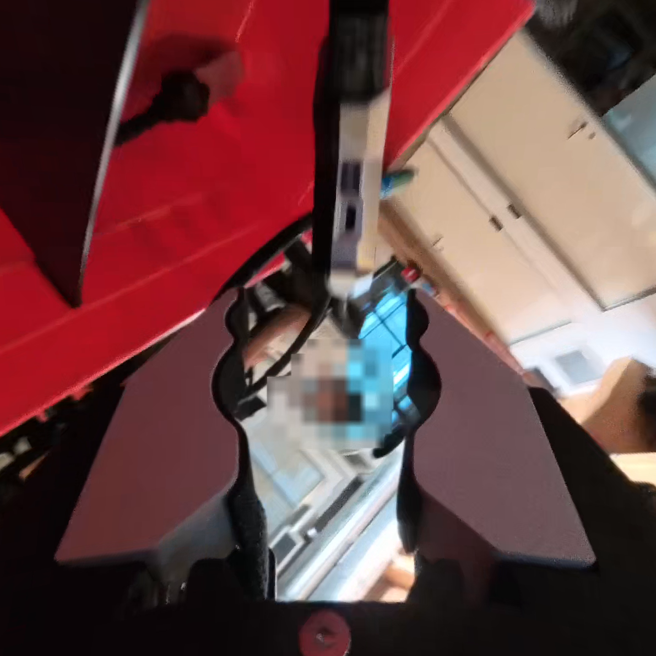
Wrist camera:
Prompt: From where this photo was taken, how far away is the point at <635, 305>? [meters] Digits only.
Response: 3.92

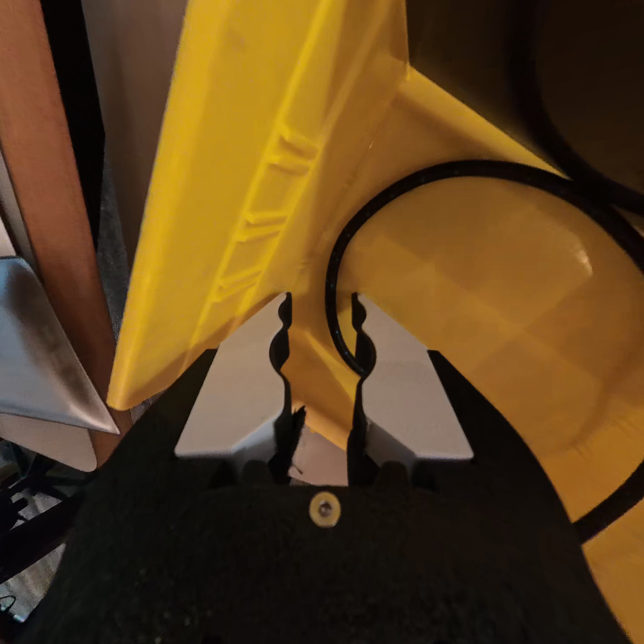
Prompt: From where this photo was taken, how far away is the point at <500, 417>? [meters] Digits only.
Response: 0.07

